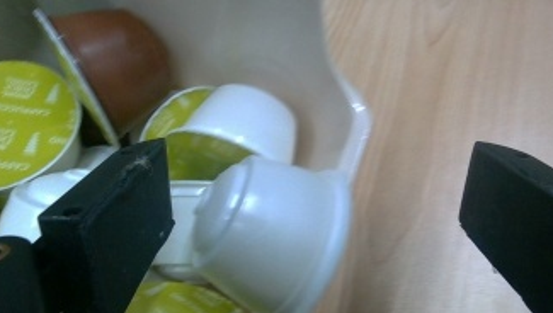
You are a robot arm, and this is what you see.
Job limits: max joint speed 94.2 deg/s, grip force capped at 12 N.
Estimate depth: point x=247, y=133. I need it in inches. Number only.
5.0
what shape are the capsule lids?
The lids are round and flat, like discs.
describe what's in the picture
A container holding several white capsules with green lids and a brown one sits on a wood-grain surface, with two dark gripper jaws in the foreground.
Compute the depth of the white capsule at x=276, y=233 in camera coordinates. I need it in inches. Number only.
3.8
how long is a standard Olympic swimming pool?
An Olympic swimming pool is 50 metres long.
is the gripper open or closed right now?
The gripper is open, with a wide gap between its two jaws.
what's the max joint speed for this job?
94.2 deg/s
